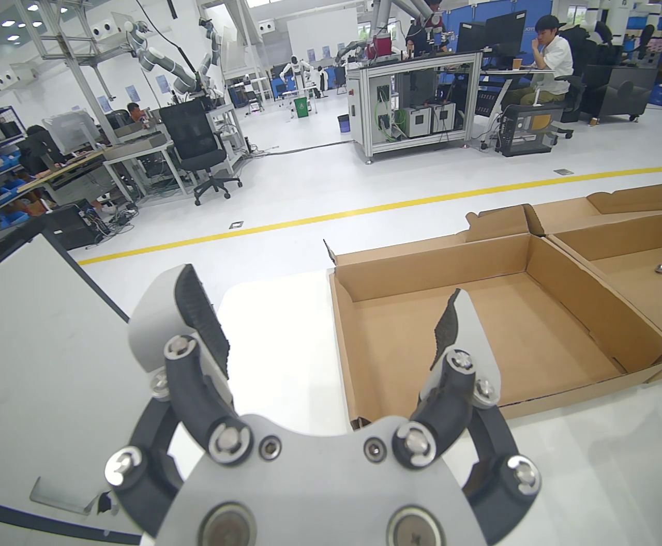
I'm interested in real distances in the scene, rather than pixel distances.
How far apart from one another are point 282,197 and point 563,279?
254.6 centimetres

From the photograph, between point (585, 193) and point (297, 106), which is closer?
point (585, 193)

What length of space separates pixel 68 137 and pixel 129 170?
2.533ft

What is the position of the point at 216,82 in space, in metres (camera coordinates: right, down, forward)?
(-1.760, -3.221, 3.938)

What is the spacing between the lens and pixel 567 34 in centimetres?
212.0

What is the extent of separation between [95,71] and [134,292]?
378.4 centimetres

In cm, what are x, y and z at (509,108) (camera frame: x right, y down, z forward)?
(190.2, -170.8, 235.9)

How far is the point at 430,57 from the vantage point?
2413 millimetres

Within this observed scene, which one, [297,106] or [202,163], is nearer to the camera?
[202,163]

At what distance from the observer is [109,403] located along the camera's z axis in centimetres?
45.2

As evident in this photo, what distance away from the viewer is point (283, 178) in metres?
3.01

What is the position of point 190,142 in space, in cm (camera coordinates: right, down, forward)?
(-152.0, -153.1, 275.3)

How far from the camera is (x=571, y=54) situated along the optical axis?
7.331 ft

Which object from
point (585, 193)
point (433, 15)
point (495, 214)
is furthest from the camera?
point (433, 15)

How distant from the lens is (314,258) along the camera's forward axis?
5.685 ft

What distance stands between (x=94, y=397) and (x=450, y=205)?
2.23 metres

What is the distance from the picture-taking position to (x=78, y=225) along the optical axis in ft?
8.38

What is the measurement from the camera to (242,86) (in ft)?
18.33

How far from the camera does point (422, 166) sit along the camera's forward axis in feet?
8.43

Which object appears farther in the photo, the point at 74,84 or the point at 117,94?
the point at 117,94

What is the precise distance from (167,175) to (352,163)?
9.042ft

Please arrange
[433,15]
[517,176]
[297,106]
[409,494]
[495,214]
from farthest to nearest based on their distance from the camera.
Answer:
1. [297,106]
2. [433,15]
3. [517,176]
4. [495,214]
5. [409,494]

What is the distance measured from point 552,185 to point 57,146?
529.1cm
